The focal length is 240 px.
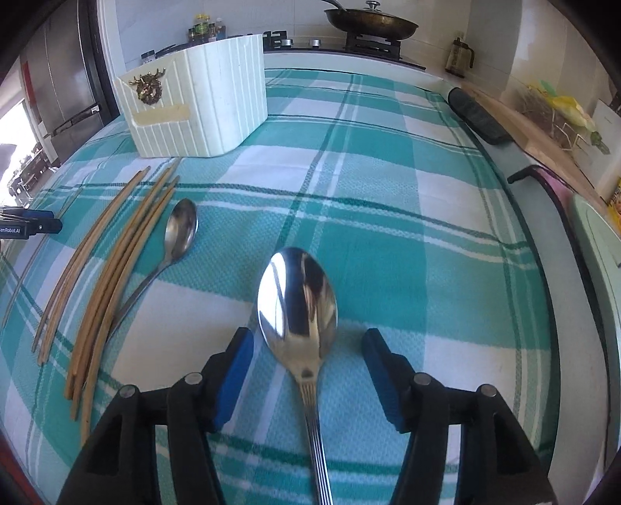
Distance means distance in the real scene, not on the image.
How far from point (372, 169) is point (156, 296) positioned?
0.20 metres

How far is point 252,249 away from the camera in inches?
5.93

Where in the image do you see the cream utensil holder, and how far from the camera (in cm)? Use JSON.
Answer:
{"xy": [202, 104], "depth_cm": 16.3}

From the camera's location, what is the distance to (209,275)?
0.14 meters

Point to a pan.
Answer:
(370, 23)

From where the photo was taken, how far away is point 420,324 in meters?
0.12

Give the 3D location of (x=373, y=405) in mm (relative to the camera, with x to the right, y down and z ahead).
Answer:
(33, 68, 101)

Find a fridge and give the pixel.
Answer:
(58, 85)

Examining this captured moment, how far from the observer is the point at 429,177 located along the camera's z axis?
0.20 m

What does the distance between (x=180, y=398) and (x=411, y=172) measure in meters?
0.24

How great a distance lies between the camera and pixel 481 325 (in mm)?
119

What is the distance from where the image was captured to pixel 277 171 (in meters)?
0.20

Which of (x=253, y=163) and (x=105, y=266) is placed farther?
(x=253, y=163)

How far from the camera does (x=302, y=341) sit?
0.11 meters

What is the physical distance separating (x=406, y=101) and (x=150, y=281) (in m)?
0.48

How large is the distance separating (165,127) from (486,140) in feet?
1.27

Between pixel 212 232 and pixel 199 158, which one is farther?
pixel 199 158

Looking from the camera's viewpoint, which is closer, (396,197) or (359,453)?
(359,453)

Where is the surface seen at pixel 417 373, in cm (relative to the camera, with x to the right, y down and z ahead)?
(4.2, 3.9, 7.7)

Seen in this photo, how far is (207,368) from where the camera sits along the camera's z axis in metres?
0.08

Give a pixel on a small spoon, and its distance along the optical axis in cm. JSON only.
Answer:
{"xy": [180, 232], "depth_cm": 13.9}

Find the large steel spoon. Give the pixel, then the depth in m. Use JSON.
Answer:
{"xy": [296, 303], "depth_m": 0.114}
